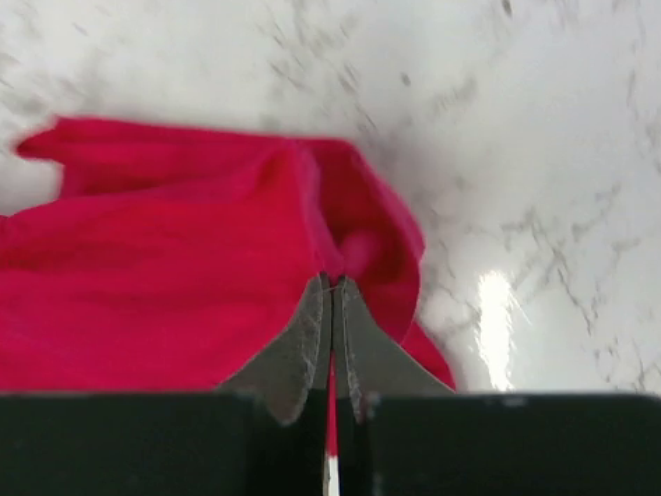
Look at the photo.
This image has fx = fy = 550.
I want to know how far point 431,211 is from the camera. about 35.5 cm
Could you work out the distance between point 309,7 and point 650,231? about 26.6 cm
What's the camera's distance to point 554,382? about 34.2 cm
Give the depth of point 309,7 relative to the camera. about 36.9 cm
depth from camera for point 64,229 about 36.5 cm
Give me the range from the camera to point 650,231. about 32.9 cm
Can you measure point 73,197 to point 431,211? about 24.1 cm
